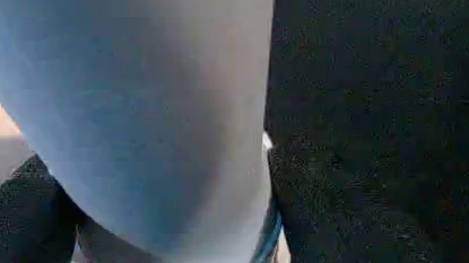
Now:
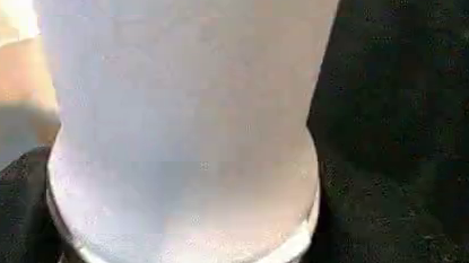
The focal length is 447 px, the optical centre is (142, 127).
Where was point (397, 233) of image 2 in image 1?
on the gripper
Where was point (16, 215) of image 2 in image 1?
on the gripper
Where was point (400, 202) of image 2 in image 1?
on the gripper
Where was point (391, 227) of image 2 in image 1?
on the gripper
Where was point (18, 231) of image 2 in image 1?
on the gripper
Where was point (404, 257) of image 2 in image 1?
on the gripper
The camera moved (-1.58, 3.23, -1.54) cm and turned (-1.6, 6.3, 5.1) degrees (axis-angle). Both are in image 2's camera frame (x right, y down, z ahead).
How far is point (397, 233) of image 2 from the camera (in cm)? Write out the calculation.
In image 1: it moves with the camera, so can't triangulate
Depth by eye ~ 6.8 cm
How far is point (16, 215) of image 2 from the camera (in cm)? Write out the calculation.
In image 1: it moves with the camera, so can't triangulate
Depth by eye ~ 7.4 cm
